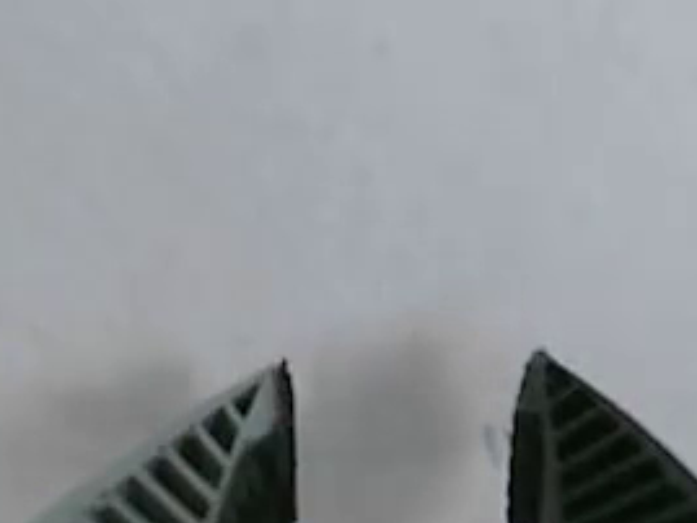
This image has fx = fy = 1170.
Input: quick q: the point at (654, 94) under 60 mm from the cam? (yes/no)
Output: No
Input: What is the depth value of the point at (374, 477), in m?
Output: About 0.138 m
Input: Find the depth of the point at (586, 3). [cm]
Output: About 13.6 cm
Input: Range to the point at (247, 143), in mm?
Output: About 136 mm
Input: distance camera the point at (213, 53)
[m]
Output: About 0.136 m
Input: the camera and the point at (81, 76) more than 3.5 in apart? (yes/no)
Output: Yes
